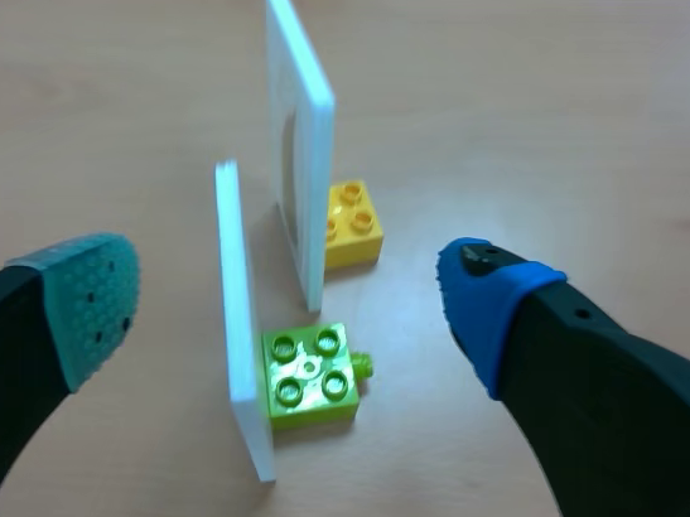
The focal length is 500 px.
(1) By how much does the camera's distance to pixel (570, 149) exceed its distance to the green brick @ (310, 377)?
Solution: Approximately 10 centimeters
(2) Which is nearer to us in this shot, pixel (104, 249) or pixel (78, 226)?
Solution: Pixel (104, 249)
(3) How far away does the yellow brick @ (352, 223) sit from the point where this was shot?
Solution: Approximately 22 centimeters
(4) How far does pixel (99, 256) lie from the point of view of this shot?
Solution: Approximately 11 centimeters
